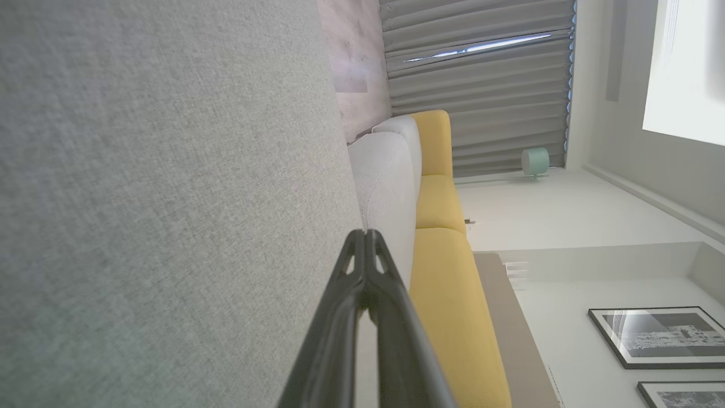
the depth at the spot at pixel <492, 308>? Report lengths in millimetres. That's 1454mm.
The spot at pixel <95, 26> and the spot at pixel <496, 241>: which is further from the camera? Probably the spot at pixel <496, 241>.
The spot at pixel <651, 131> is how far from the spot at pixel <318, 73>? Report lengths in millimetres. My estimate is 3272mm.
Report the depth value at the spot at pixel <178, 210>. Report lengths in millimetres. The camera is 120mm from the spot at pixel <178, 210>.
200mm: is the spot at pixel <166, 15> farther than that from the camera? no
